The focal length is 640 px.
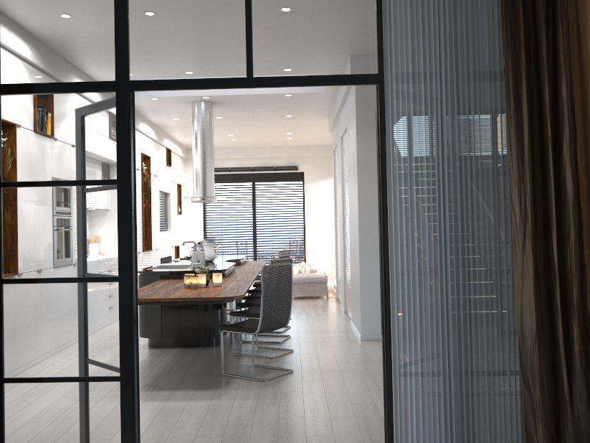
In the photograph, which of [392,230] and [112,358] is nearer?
[392,230]

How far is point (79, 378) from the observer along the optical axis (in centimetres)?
333

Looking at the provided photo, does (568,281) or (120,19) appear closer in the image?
(568,281)

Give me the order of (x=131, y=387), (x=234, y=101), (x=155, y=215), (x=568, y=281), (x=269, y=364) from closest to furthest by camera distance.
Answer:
(x=568, y=281) → (x=131, y=387) → (x=269, y=364) → (x=234, y=101) → (x=155, y=215)

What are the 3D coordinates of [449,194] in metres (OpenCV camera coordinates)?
(0.75, -0.13, 3.10)

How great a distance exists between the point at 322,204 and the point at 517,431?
1290 cm

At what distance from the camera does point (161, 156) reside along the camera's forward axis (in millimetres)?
12973

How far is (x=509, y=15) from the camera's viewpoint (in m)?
3.01

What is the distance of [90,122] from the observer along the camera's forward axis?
3.34 meters

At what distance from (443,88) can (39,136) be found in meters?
2.11

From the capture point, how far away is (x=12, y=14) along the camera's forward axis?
3344 millimetres

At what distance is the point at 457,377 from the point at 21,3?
2.96 m

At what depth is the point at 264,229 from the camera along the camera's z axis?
52.7 ft

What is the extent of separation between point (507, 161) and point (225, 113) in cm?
841

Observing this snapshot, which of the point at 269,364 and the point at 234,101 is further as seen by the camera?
the point at 234,101

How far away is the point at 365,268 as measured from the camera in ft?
24.7

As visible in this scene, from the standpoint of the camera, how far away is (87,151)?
3.34m

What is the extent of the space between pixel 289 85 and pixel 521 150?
3.93 feet

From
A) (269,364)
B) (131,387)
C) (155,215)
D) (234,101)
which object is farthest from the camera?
(155,215)

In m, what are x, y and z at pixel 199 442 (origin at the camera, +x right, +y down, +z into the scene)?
(-0.61, 1.40, 4.04)

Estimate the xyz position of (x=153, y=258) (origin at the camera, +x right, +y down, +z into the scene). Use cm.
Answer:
(-269, 71, 1205)

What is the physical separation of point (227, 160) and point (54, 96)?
1259cm

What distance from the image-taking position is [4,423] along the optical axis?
131 inches
